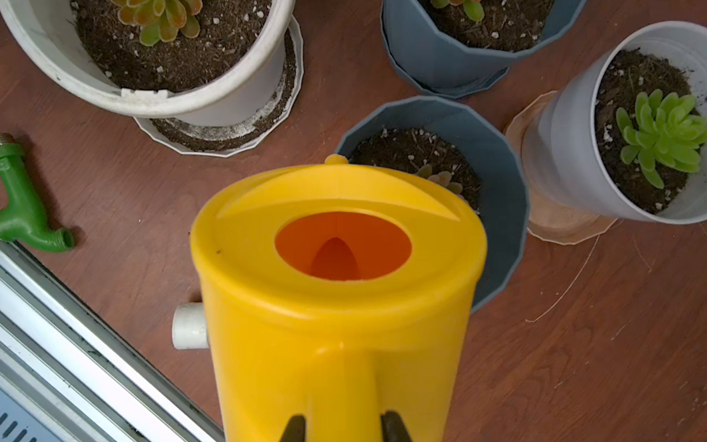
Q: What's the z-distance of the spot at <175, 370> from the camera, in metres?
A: About 0.352 m
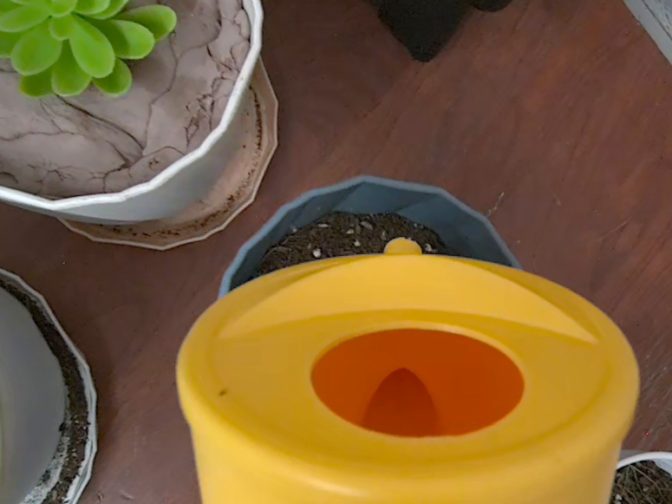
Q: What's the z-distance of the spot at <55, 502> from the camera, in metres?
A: About 0.318 m
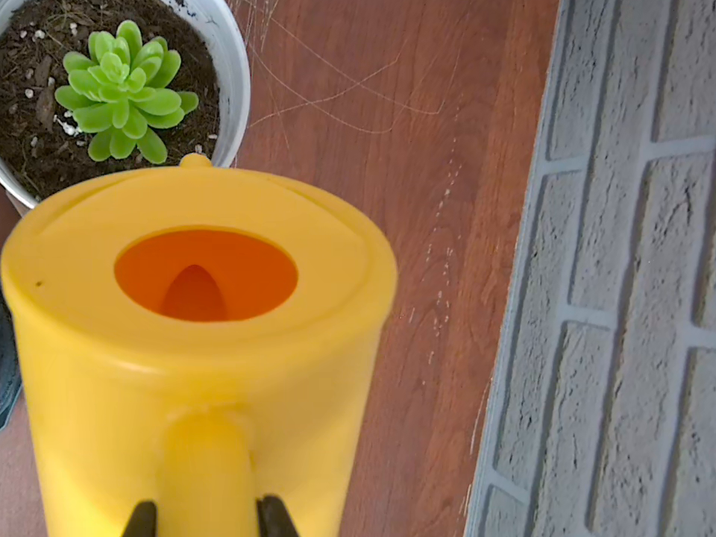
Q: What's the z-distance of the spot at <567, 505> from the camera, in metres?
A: About 0.452 m
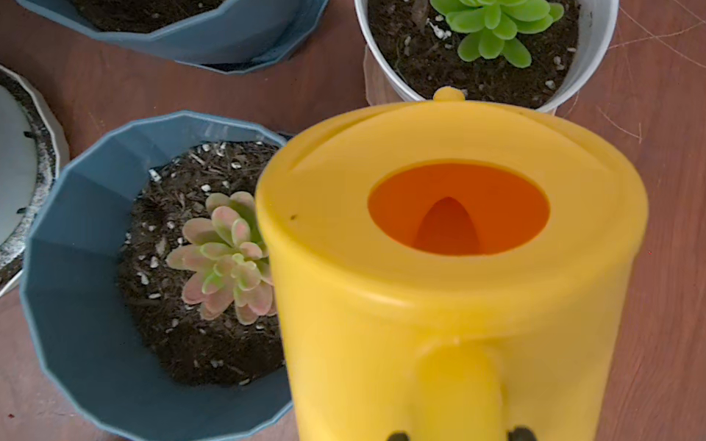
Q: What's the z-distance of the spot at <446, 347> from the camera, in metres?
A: About 0.082 m
